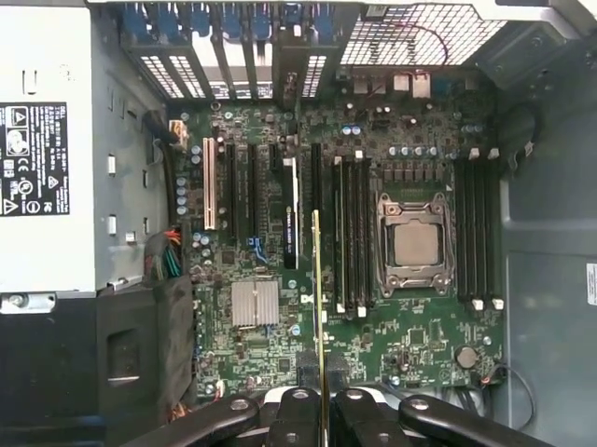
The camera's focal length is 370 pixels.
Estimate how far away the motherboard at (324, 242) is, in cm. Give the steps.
Physical size ≈ 31.0 cm
Endpoints: (183, 250), (498, 234)
Apparent size = √((498 - 183)² + (250 - 234)²) = 315 px
Depth = focal length · physical size / apparent size = 370 · 31.0 / 315 = 36.4 cm
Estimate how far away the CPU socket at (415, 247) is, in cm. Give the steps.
Physical size ≈ 8.2 cm
Endpoints: (414, 203), (416, 287)
Apparent size = √((416 - 414)² + (287 - 203)²) = 84 px
Depth = focal length · physical size / apparent size = 370 · 8.2 / 84 = 36.1 cm
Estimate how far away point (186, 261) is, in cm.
33.8
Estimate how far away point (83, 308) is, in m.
0.206
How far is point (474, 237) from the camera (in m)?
0.370
